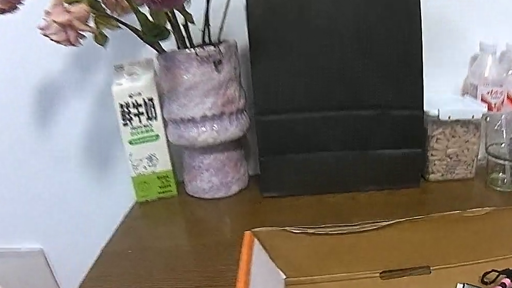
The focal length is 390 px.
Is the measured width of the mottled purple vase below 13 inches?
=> yes
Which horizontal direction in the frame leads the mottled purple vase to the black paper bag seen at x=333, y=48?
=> right
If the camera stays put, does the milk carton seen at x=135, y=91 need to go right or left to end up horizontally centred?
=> right
